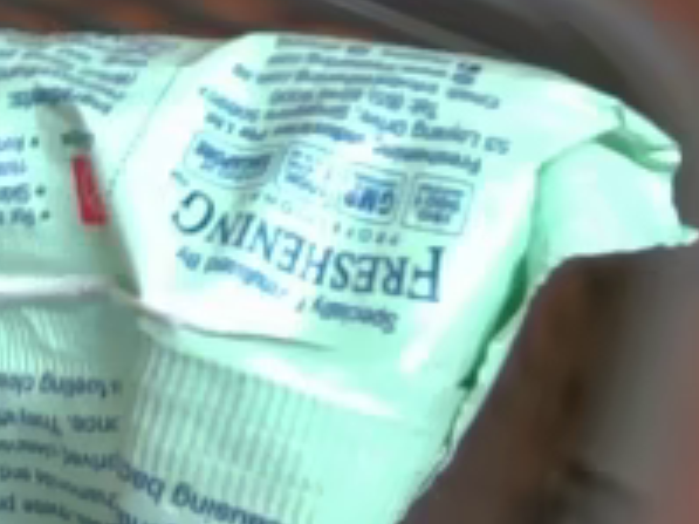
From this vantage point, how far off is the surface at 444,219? Roughly 8.9 cm.
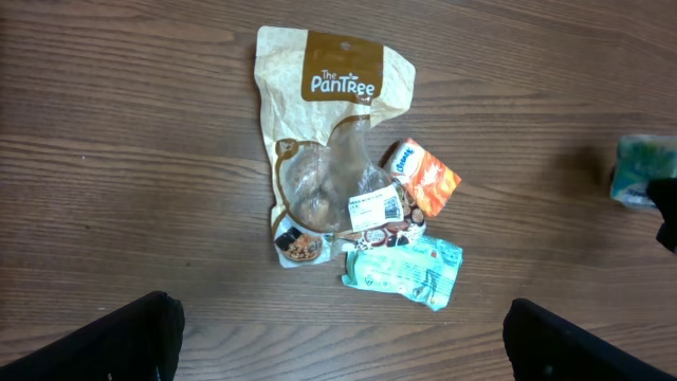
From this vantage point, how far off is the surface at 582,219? Roughly 43.4 cm.
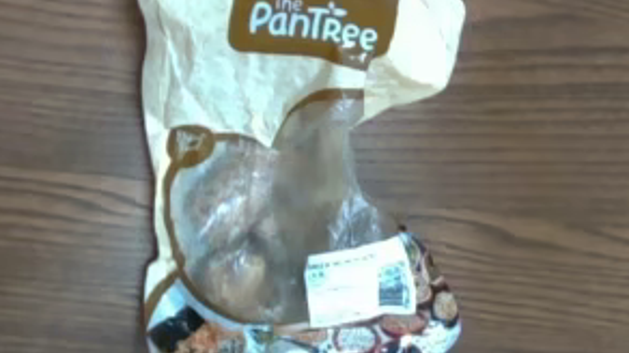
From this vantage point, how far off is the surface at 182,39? Roughly 30.1 cm.
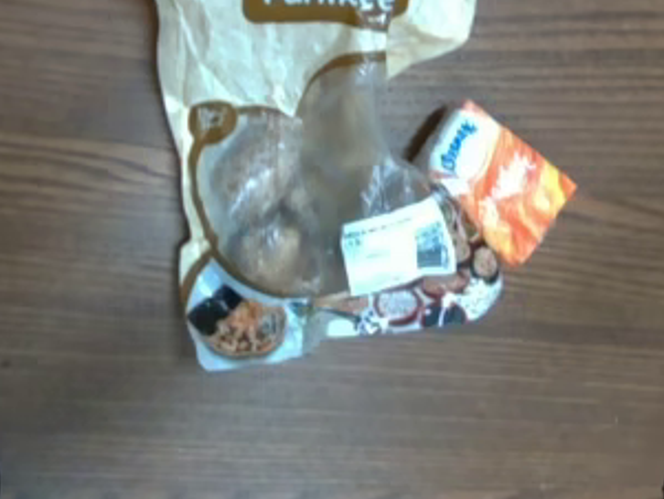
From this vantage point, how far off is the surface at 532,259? Roughly 38.7 cm.
